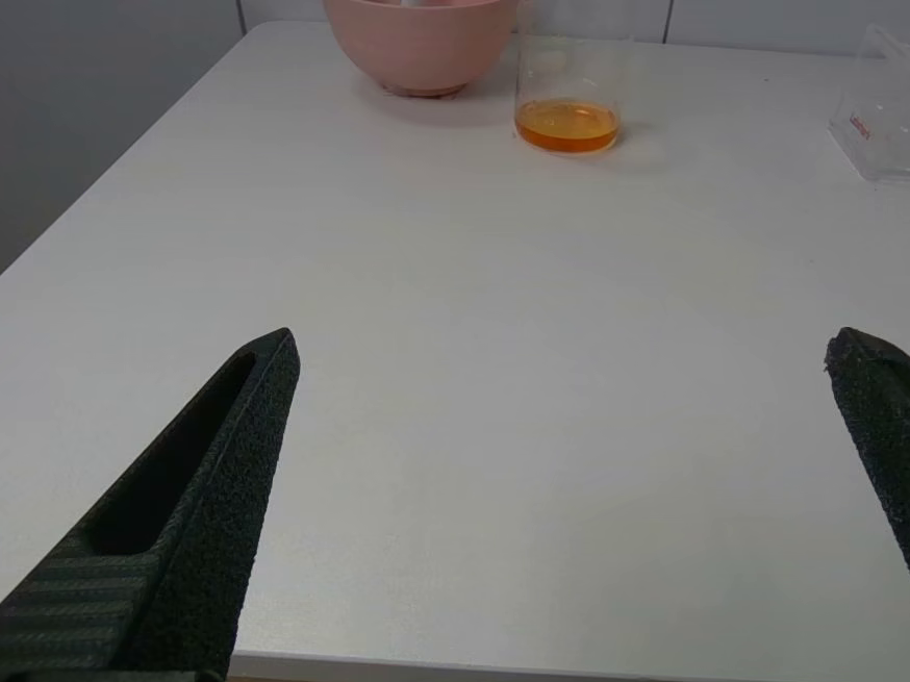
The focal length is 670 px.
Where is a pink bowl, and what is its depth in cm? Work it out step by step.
Position in the image: (426, 48)
Opposite edges: (342, 48), (502, 48)
Apparent size = 502 - 342 = 160 px
Physical size ≈ 11.6 cm
Distance = focal length × physical size / apparent size = 670 × 11.6 / 160 = 48.6 cm
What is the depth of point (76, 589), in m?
0.069
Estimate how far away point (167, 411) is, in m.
0.278
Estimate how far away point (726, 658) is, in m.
0.212
